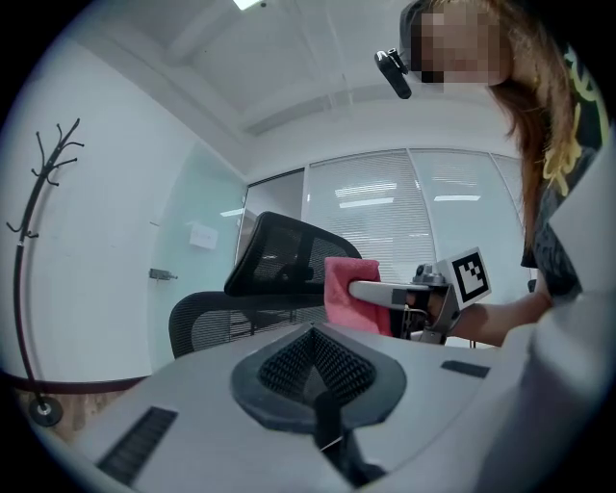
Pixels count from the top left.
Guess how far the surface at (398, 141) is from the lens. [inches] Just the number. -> 48.3
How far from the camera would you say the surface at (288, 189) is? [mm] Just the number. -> 1605
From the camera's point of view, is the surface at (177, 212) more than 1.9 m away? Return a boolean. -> false
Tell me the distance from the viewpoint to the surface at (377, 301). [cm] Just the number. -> 18.1
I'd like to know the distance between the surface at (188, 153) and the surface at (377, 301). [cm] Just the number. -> 189.1
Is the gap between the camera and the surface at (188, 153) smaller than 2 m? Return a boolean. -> true
